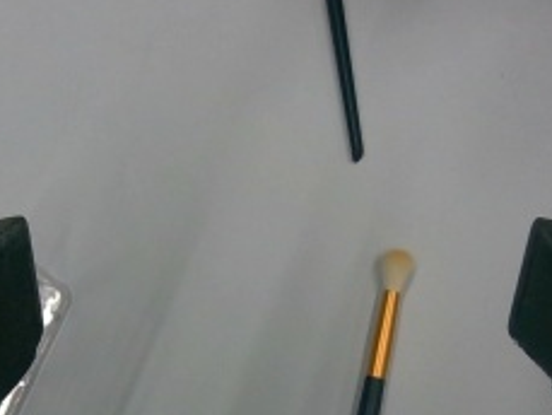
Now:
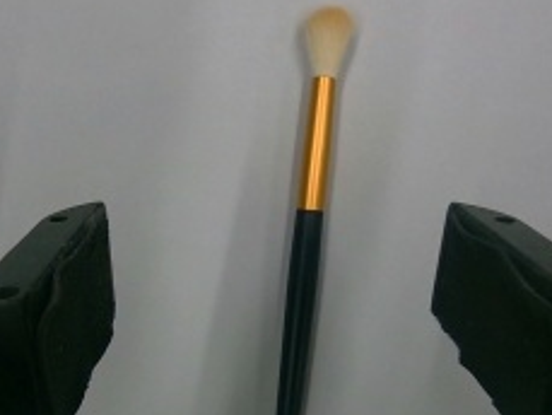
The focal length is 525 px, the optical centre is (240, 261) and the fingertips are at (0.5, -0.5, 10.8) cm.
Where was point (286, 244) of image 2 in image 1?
[355, 401]
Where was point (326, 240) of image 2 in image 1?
[386, 401]
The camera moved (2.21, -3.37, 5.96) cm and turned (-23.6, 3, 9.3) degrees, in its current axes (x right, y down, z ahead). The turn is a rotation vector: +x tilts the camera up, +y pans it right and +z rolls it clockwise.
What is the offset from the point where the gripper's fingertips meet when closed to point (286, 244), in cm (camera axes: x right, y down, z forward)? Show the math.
In image 1: (355, 401)
Lens distortion: small
Corrected for the turn = (355, 401) rotated by (23.6, -3, -9.3) degrees = (328, 164)
Parallax in y = 164 − 244 = -80 px
Pixels from centre = 164 − 261 = -97 px
Depth = (focal length × move down − pixels from centre × move ahead) ÷ parallax = (525 × (-3.37) − (-97) × 5.96) ÷ (-80) = (-1769.25 − (-578.12)) ÷ (-80) = -1191.13 ÷ (-80) = 14.9 cm
Right of the camera = (x − centre x) × depth ÷ focal length = (286 − 240) × 14.9 ÷ 525 = 1.3 cm
Down from the camera = (y − centre y) × depth ÷ focal length = (244 − 261) × 14.9 ÷ 525 = -0.5 cm
Offset = (right, down, depth) − fingertips = (1.3, -0.5, 14.9) − (0.5, -0.5, 10.8) = (0.8, 0.0, 4.1) cm
Between the fingers? no
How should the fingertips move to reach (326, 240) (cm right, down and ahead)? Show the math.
In image 1: (386, 401)
Lens distortion: small
Corrected for the turn = (386, 401) rotated by (23.6, -3, -9.3) degrees = (357, 159)
Parallax in y = 159 − 240 = -81 px
Pixels from centre = 159 − 261 = -102 px
Depth = (focal length × move down − pixels from centre × move ahead) ÷ parallax = (525 × (-3.37) − (-102) × 5.96) ÷ (-81) = (-1769.25 − (-607.92)) ÷ (-81) = -1161.33 ÷ (-81) = 14.3 cm
Right of the camera = (x − centre x) × depth ÷ focal length = (326 − 240) × 14.3 ÷ 525 = 2.3 cm
Down from the camera = (y − centre y) × depth ÷ focal length = (240 − 261) × 14.3 ÷ 525 = -0.6 cm
Offset = (right, down, depth) − fingertips = (2.3, -0.6, 14.3) − (0.5, -0.5, 10.8) = (1.8, -0.1, 3.5) cm
Between the fingers? no
